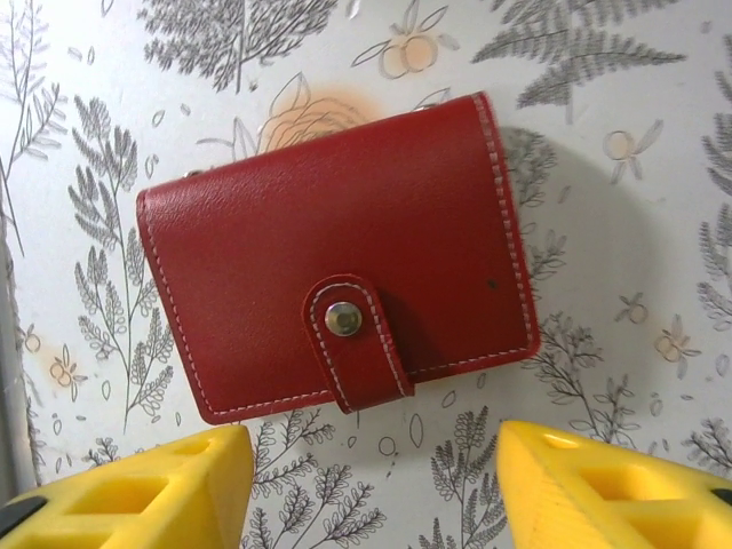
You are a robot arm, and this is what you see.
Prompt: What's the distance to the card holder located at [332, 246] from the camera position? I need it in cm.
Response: 12.1cm

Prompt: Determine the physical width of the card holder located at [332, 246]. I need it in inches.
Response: 4.0in

